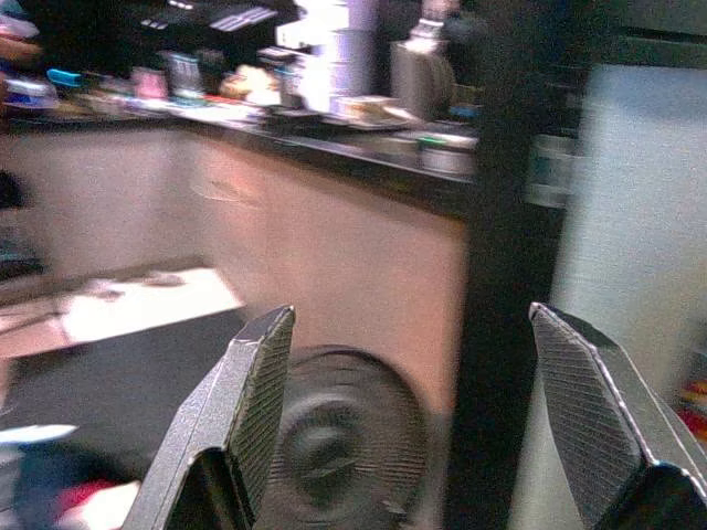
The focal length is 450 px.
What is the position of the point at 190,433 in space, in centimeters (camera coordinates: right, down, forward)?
(-2.6, 2.6, 7.0)

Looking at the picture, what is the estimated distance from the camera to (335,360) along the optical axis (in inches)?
24.97

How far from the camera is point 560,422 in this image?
9.3 cm

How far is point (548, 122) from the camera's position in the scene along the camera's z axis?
43.4cm

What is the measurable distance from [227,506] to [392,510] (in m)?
0.67

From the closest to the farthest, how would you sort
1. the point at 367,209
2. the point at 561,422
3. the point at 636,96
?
the point at 561,422 → the point at 636,96 → the point at 367,209

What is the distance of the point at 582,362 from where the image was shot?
8.3 cm

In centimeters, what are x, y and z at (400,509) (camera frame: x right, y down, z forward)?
(5.9, 35.6, 66.4)

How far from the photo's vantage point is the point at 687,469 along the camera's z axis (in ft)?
0.21

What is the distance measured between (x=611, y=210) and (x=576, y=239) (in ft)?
0.14

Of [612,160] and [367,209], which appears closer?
[612,160]

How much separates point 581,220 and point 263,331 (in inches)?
17.19

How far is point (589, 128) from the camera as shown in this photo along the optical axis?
1.356 feet

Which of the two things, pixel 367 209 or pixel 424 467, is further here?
pixel 367 209

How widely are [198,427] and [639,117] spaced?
464 mm

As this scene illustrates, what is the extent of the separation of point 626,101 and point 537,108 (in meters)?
0.07

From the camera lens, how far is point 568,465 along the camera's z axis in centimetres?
8.8

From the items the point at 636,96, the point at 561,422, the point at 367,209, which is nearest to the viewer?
the point at 561,422

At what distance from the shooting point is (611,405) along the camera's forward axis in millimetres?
74

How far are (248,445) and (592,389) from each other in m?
0.06

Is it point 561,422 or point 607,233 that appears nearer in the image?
point 561,422

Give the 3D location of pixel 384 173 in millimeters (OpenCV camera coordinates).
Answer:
(45, -169, 816)

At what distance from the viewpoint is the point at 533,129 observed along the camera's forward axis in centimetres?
44.9
